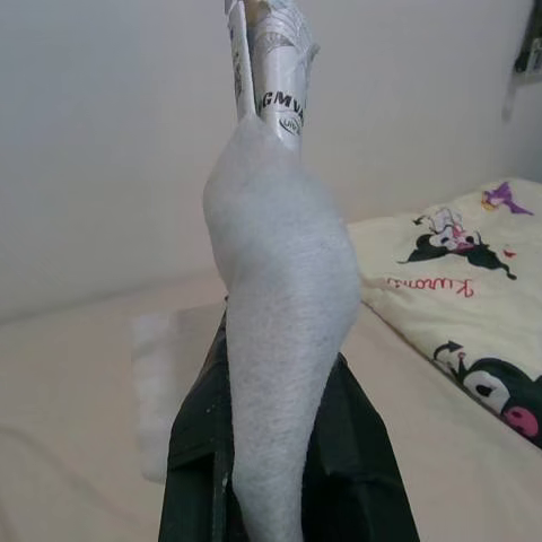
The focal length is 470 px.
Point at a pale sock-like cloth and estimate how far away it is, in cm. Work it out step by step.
Pixel: (278, 236)
Opposite edges: (227, 334), (354, 320)
Apparent span = √((354 − 227)² + (334 − 320)²) = 128 px
Actual span ≈ 1.9 cm
Depth = focal length × actual span ÷ apparent span = 470 × 1.9 ÷ 128 = 7.0 cm
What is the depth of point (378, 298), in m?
0.831
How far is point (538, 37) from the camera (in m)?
1.033
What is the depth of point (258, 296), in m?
0.070
